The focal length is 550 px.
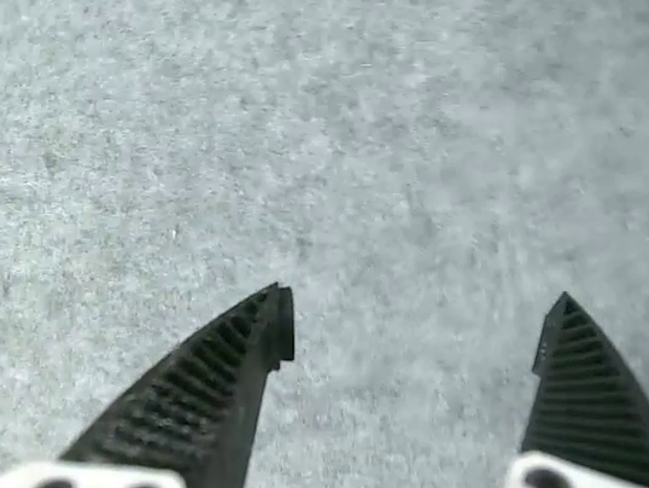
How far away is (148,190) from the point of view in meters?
0.259

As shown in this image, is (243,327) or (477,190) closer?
(243,327)

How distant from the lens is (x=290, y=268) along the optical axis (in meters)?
0.258

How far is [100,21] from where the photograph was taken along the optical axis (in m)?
0.249

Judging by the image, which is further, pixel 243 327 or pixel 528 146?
pixel 528 146

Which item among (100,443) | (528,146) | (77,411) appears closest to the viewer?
(100,443)

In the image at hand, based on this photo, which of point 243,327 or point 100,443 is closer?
point 100,443

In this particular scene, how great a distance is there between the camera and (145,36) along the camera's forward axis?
247 mm

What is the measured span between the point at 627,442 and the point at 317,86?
0.634 ft

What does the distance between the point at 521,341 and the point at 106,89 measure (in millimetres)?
223

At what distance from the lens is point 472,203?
0.242m

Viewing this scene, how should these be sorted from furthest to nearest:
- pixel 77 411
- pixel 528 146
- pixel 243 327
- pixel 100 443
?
pixel 77 411 → pixel 528 146 → pixel 243 327 → pixel 100 443

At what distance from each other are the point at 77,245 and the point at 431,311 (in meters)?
0.173

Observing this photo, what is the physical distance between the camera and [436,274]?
25.0 centimetres

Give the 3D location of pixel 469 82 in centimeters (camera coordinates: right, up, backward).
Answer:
(6.2, 6.9, -23.3)

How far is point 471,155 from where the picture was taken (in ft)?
0.781

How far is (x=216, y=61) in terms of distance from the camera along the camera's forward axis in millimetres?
245

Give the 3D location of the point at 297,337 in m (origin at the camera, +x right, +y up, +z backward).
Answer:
(-0.013, -0.045, -0.264)

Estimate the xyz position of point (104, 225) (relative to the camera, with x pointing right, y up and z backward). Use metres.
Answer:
(-0.106, 0.009, -0.265)

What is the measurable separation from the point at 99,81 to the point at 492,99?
0.178 meters

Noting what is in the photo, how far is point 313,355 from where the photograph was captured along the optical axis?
265mm

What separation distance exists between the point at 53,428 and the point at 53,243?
0.097 metres
